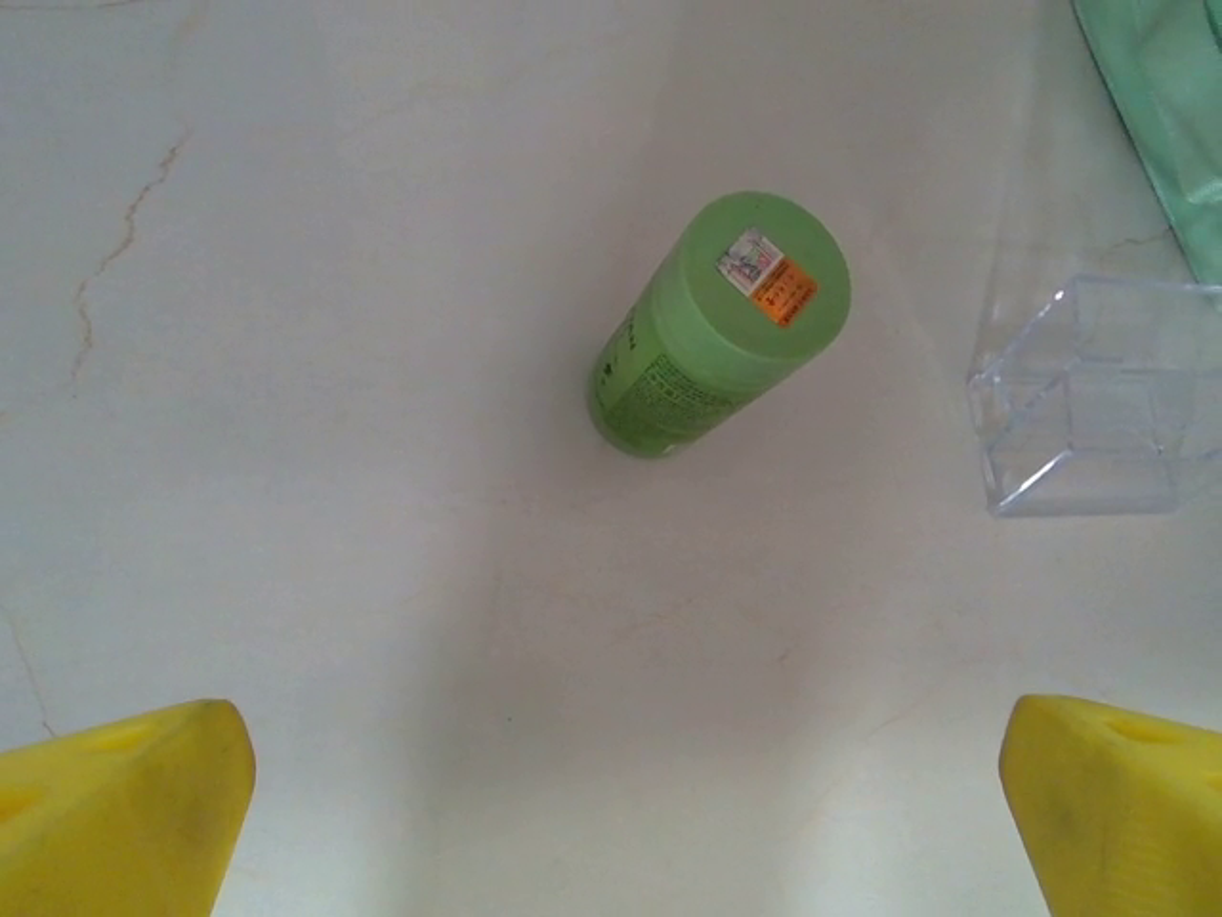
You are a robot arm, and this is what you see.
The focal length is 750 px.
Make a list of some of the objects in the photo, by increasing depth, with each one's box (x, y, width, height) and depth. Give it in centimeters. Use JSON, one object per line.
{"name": "green bottle", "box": [588, 193, 262, 264], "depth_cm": 19.2}
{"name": "clear plastic box", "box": [968, 275, 254, 241], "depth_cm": 35.5}

